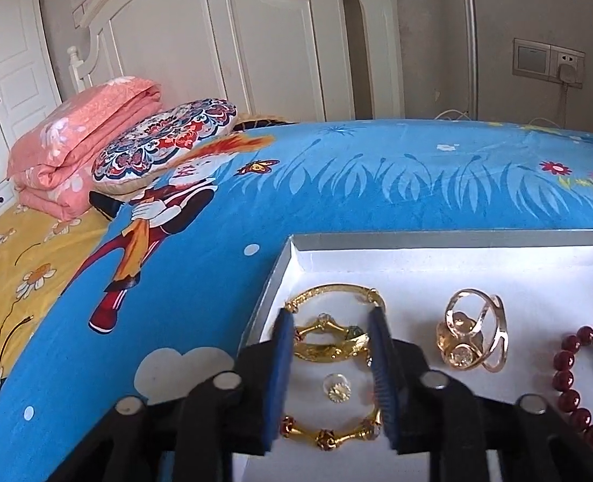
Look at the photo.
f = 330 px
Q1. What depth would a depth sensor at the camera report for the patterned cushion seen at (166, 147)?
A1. 59.6cm.

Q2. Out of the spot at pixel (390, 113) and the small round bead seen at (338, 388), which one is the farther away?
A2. The spot at pixel (390, 113).

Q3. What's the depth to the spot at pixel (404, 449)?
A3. 6.4cm.

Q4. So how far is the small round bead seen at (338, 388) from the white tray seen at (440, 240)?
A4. 10.5cm.

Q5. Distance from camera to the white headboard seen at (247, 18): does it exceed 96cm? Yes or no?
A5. No.

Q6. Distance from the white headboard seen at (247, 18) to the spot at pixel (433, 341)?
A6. 89.2cm.

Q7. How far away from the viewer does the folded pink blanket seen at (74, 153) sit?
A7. 79.2cm.

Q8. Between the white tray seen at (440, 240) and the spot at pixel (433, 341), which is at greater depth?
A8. The white tray seen at (440, 240).

